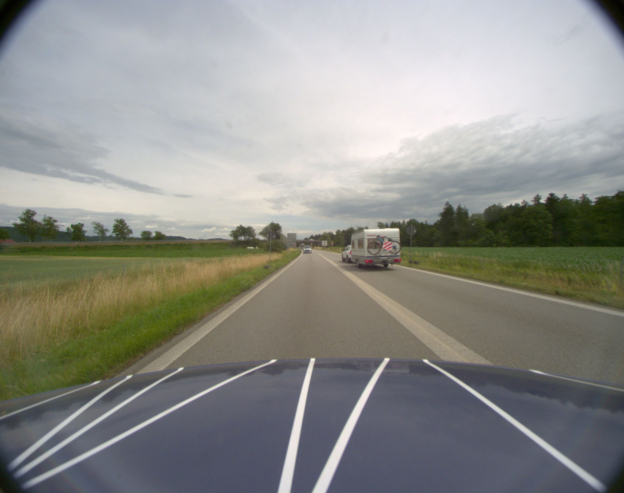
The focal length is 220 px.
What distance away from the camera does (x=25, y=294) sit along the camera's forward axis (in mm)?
8075

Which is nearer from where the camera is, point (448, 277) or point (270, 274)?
point (448, 277)

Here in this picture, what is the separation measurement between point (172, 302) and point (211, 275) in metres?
4.22

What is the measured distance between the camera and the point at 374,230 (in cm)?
1069

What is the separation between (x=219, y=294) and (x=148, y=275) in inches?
360

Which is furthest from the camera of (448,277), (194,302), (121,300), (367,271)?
(367,271)

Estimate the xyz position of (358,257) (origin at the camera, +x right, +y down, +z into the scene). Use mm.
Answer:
(2990, 580, 14487)

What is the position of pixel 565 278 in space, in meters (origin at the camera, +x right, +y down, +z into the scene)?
(12.75, 1.51, 11.08)

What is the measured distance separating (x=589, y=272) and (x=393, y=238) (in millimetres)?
13786

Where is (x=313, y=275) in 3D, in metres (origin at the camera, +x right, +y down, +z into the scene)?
(0.00, 1.55, 12.53)

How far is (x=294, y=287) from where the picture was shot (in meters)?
9.12

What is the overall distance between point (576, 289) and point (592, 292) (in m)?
0.63

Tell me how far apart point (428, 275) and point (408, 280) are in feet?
6.01

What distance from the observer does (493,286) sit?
794 cm

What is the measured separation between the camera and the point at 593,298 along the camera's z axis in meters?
6.89

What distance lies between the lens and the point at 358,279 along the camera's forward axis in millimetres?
10731

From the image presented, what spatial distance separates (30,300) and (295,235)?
6640cm

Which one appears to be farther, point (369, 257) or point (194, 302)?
point (369, 257)

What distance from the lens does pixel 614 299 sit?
6.60 meters

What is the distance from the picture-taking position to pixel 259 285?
32.9ft

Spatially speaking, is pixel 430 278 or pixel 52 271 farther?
pixel 52 271

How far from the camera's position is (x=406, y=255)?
1014 centimetres

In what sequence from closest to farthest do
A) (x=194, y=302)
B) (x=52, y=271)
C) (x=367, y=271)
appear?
(x=194, y=302) < (x=367, y=271) < (x=52, y=271)
